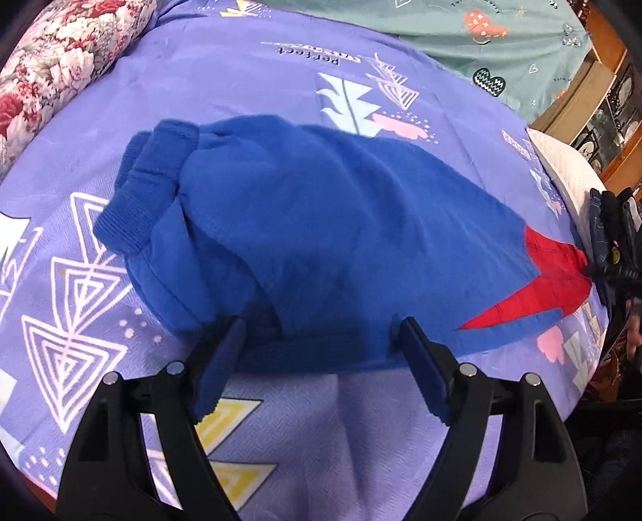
<question>Give the 3D distance separating the purple sheet at (248, 79) and the spot at (475, 168). (in mm)</question>
<answer>344 mm.</answer>
<question>Give the 3D distance separating the blue pants at (321, 224) and the spot at (357, 368). (in mm)</question>
<answer>81 mm.</answer>
<question>Give the 3D distance separating the spot at (183, 252) and the spot at (307, 58). (in mm)</question>
<answer>349 mm.</answer>
